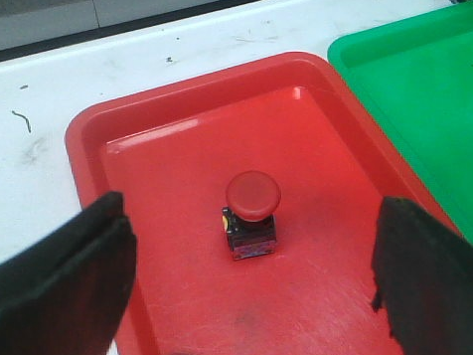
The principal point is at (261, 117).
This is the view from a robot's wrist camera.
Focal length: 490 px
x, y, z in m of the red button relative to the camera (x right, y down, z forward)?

[-0.006, 0.053, 0.337]

